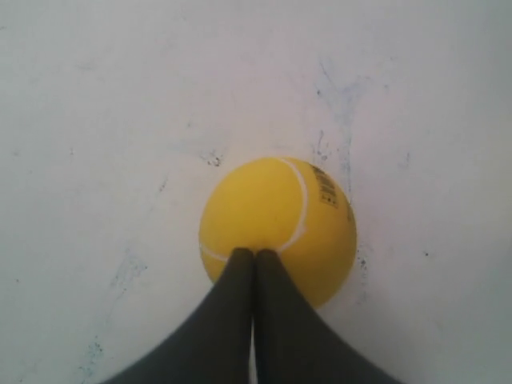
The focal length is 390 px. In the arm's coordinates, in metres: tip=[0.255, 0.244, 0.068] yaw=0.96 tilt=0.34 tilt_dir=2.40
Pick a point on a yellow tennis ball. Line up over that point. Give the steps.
Yellow tennis ball: pixel (276, 216)
Where the gripper would land: (245, 244)
Gap right in the image ~ 0.010 m
Gap up in the image ~ 0.018 m
Image right, in the arm's axes = (cos(yaw), sin(yaw)) = (cos(0.96), sin(0.96)) = (0.574, 0.819)
Image up, in the arm's axes = (-sin(yaw), cos(yaw)) = (-0.819, 0.574)
Move = gap right * image right + gap up * image up = 0.010 * (0.574, 0.819) + 0.018 * (-0.819, 0.574) = (-0.009, 0.019) m
Goal = tip + move = (0.255, 0.244) + (-0.009, 0.019) = (0.246, 0.263) m
Length of the move = sqrt((-0.009)**2 + 0.019**2) = 0.021 m
Lined up to begin with (within 0.02 m)? 0.021 >= 0.02, so no
